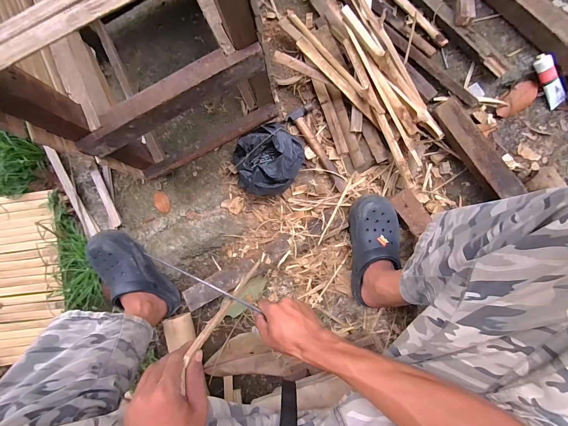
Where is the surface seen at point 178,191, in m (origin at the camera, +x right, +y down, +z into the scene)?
(-0.285, -0.057, 0.758)

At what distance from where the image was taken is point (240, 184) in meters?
0.718

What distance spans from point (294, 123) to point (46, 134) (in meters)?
0.511

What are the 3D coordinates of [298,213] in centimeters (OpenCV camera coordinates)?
(3.7, 0.3, 72.4)

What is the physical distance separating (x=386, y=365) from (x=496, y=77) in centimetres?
73.3

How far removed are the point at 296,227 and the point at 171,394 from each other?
45.1 cm

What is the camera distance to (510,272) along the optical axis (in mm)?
316

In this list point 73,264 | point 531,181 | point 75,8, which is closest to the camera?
point 75,8

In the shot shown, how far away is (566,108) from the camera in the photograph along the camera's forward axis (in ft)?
2.324

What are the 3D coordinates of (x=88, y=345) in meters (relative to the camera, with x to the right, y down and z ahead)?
(-0.322, 0.217, 0.459)

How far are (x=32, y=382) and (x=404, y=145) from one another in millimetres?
799

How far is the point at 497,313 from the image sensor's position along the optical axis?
1.015 feet

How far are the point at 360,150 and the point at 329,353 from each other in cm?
50.6

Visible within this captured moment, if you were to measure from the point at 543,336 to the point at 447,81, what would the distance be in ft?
2.002

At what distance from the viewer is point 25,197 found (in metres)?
0.781

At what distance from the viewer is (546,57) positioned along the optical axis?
0.672 metres

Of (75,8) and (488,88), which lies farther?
(488,88)

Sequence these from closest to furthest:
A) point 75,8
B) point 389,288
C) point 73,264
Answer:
point 75,8, point 389,288, point 73,264

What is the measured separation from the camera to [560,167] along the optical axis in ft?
2.310

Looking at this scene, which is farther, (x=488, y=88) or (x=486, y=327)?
(x=488, y=88)

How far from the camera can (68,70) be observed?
50.2cm

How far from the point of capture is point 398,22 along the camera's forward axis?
0.708 metres

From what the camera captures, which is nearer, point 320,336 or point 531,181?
point 320,336
